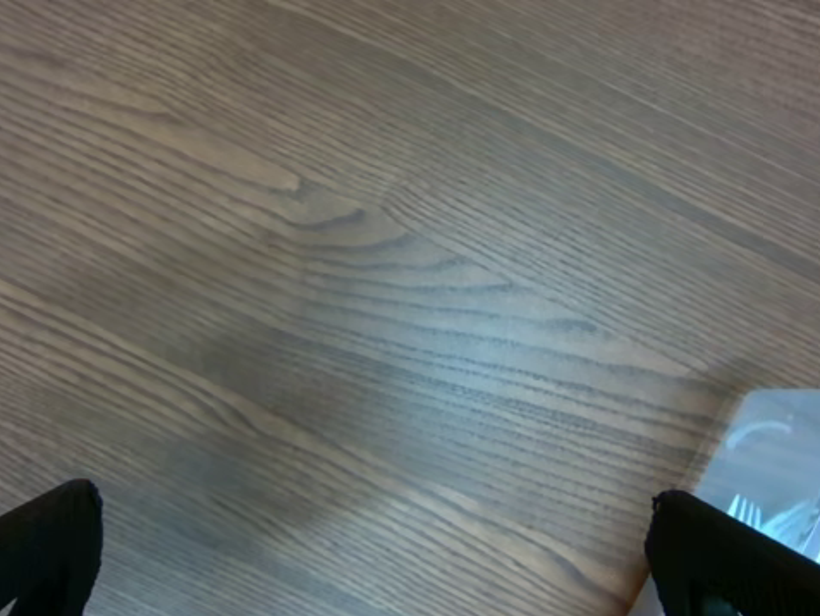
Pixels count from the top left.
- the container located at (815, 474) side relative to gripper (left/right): right
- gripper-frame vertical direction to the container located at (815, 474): down
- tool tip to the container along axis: 11.3 centimetres
